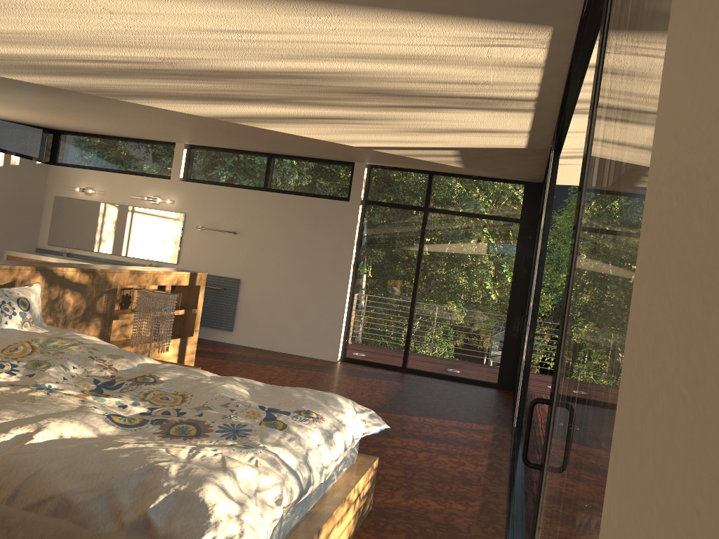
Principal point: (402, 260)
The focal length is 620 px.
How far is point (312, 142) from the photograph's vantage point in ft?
17.7

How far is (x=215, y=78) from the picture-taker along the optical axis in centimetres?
354

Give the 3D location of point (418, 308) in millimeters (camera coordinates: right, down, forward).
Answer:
(185, 589, 7573)

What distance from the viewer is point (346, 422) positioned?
111 inches

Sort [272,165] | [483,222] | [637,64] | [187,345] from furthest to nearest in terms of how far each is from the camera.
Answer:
[272,165] > [483,222] > [187,345] > [637,64]

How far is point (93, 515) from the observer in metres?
1.65

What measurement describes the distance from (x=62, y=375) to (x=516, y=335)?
5.47m

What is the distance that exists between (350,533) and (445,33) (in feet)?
7.73

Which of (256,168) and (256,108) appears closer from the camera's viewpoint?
(256,108)

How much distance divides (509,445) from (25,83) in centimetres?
411

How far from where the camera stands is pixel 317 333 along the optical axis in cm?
768

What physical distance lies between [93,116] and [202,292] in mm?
1856

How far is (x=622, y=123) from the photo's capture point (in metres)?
0.91

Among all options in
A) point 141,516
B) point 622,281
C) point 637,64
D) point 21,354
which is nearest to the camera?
point 622,281

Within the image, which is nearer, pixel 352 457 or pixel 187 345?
pixel 352 457

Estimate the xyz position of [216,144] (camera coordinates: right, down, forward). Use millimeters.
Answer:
(-2232, -1391, 7440)

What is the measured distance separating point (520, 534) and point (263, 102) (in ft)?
9.71

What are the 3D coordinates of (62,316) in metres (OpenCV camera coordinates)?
(-2.08, 0.34, 3.80)

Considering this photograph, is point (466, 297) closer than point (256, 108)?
No

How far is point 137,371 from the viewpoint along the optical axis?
2.97 metres

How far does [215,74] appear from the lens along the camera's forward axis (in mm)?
3457

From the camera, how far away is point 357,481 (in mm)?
2820

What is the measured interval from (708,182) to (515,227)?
7.20m
